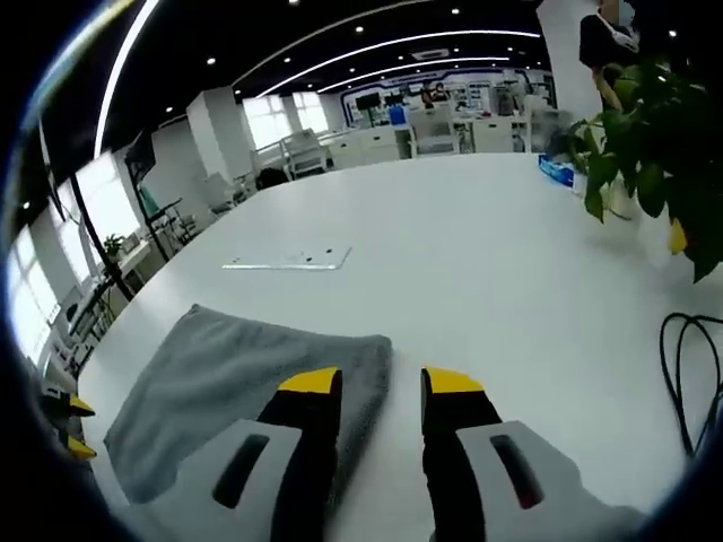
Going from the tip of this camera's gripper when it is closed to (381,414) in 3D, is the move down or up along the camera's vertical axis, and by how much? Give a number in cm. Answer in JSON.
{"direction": "down", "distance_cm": 5.8}

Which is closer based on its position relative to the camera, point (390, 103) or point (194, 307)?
point (194, 307)

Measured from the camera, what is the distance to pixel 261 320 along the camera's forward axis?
27.3 centimetres

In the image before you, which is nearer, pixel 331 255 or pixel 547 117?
pixel 331 255

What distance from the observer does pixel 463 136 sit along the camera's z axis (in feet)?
6.829

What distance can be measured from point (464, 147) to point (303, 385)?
2.597 metres

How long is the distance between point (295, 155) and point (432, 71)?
16.850 feet

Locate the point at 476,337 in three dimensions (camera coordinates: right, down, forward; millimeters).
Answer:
(89, 63, 189)

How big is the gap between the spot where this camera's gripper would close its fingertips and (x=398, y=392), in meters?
0.060

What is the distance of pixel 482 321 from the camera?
0.200 metres

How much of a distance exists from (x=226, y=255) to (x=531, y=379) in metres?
0.581

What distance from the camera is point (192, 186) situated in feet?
11.775

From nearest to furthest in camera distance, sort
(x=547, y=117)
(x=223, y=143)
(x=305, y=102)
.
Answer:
(x=547, y=117), (x=223, y=143), (x=305, y=102)

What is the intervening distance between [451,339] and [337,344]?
0.349 ft

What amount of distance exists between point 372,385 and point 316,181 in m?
0.793

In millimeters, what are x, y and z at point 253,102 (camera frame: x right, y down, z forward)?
(-2864, -3862, 4208)

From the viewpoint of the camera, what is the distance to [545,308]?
0.611 ft

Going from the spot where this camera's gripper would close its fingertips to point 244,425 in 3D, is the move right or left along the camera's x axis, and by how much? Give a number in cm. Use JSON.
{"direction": "left", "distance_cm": 5.1}

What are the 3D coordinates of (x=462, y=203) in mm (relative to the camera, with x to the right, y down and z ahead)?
(158, -108, 399)

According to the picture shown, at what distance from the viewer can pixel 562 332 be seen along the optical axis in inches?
6.30

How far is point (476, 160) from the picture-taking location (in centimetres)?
62.0

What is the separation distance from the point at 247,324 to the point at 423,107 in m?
3.110

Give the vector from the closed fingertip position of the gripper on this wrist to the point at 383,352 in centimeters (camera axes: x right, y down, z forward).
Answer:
(-0.3, 2.2, 7.2)

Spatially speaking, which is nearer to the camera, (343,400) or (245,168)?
(343,400)

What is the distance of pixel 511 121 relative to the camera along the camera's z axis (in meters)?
1.745

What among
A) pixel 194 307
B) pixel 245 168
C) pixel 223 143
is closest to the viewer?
pixel 194 307

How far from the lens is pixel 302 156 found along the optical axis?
8.554ft
